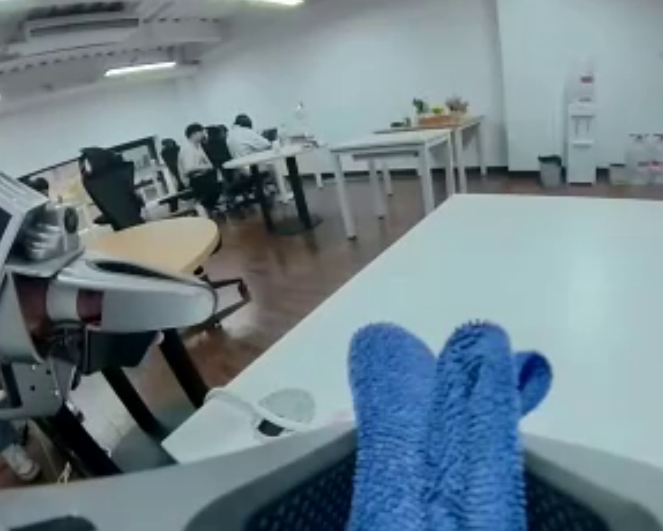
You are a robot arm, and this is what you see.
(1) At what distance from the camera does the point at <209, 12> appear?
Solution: That's 4.44 m.
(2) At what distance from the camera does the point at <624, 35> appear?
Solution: That's 2.04 m.
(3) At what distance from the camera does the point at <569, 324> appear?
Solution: That's 0.32 m.
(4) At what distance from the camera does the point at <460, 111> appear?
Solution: That's 3.28 m.
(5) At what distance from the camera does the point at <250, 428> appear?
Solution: That's 0.31 m.
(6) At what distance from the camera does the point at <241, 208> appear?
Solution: That's 4.58 m.
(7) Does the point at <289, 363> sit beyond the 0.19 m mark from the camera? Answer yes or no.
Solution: yes
